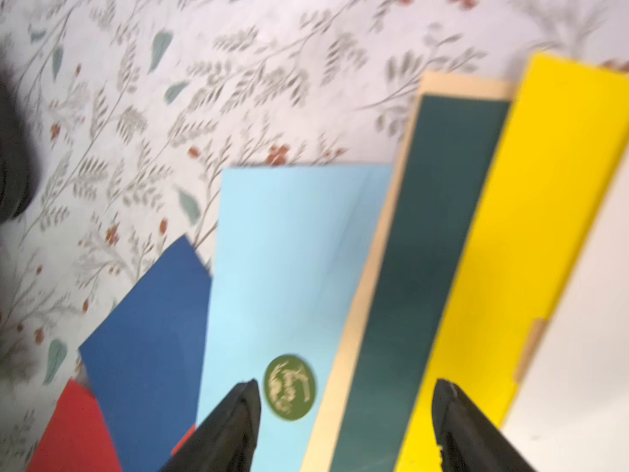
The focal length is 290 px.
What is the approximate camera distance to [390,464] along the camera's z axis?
13.2cm

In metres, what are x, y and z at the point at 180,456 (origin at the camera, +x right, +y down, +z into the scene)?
(-0.030, 0.047, 0.069)

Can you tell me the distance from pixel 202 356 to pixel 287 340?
58mm

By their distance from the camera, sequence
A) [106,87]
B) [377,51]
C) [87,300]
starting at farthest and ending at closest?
1. [106,87]
2. [87,300]
3. [377,51]

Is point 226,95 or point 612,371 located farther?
point 226,95

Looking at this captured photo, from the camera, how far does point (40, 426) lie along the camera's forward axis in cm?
23.1

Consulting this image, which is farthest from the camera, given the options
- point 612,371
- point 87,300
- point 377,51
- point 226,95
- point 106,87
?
point 106,87

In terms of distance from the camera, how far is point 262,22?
194 millimetres

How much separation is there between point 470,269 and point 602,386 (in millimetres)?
66

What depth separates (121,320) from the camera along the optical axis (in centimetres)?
21.0

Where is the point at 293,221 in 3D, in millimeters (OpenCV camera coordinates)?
(-11, -8, 168)

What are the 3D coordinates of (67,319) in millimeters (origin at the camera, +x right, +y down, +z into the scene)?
(-179, 58, 233)

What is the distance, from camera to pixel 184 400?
183mm

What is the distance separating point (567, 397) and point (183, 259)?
0.213m

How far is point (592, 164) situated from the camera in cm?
11.0

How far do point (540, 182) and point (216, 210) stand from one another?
0.177 m

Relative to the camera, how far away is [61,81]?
0.271 m

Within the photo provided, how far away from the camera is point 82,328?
226 millimetres

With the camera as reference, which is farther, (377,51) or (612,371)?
(377,51)

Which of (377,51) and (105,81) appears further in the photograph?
(105,81)

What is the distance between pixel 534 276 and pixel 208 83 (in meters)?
0.221

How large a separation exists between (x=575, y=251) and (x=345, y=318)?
4.23 inches

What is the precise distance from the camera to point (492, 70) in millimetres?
134
